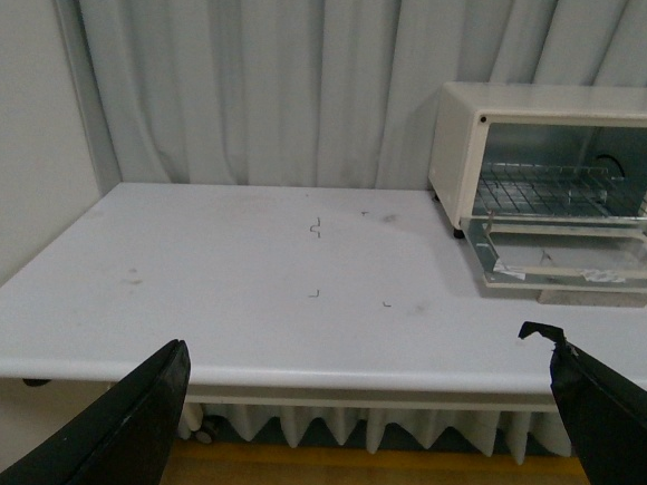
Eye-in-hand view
Quick one: depth of the surface at column 561, row 50, in cm?

69.0 centimetres

What's the range from the camera to the surface at column 287, row 183, in cm?

82.4 centimetres

Farther one, the surface at column 432, row 387 or the surface at column 134, row 395?

the surface at column 432, row 387

nearer the camera? the surface at column 416, row 171 or the surface at column 471, row 108

the surface at column 471, row 108

